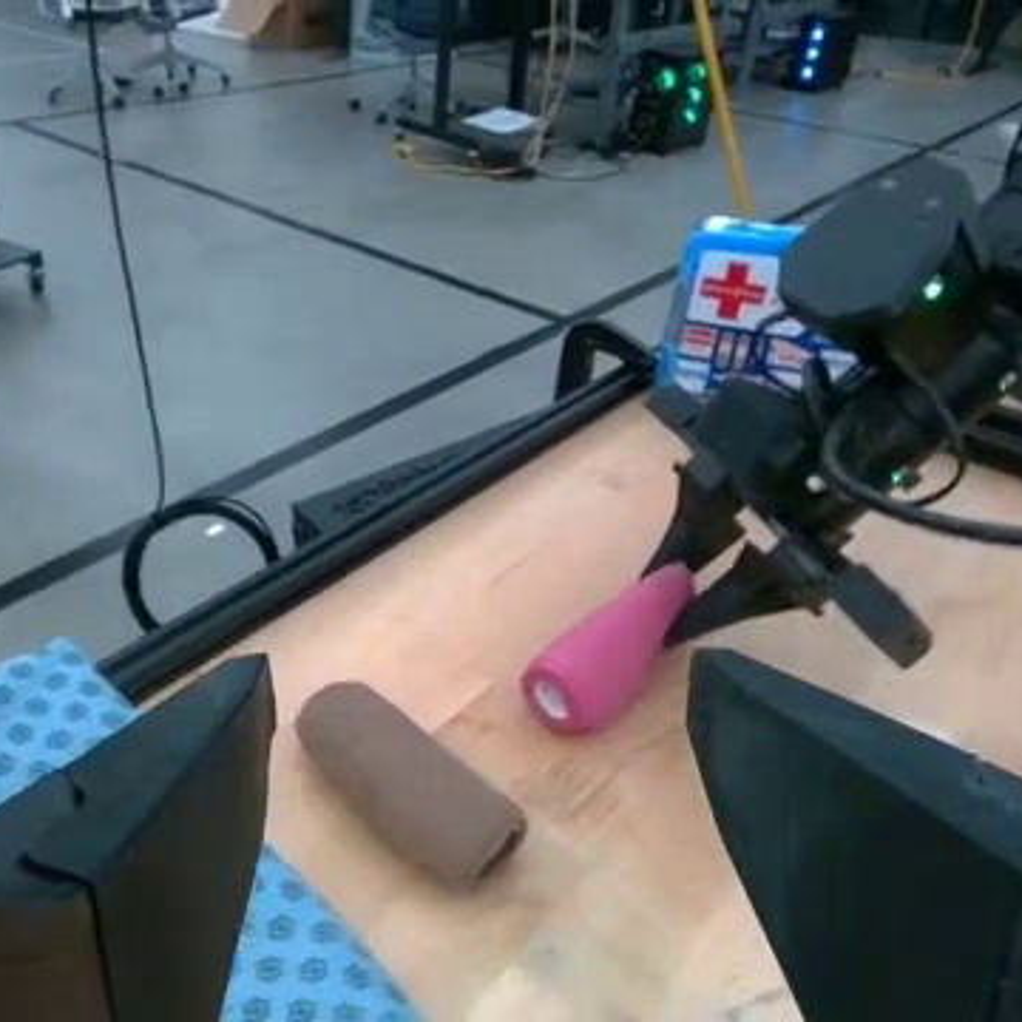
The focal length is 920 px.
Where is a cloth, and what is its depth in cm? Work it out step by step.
Position in the image: (438, 813)
Opposite edges: (304, 706), (501, 864)
Apparent span = √((501 - 304)² + (864 - 706)²) = 253 px
True span ≈ 11.0 cm
Depth = focal length × true span / apparent span = 920 × 11.0 / 253 = 40.0 cm
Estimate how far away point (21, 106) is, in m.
5.093
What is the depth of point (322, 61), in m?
6.073
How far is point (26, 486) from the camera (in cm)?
215.4
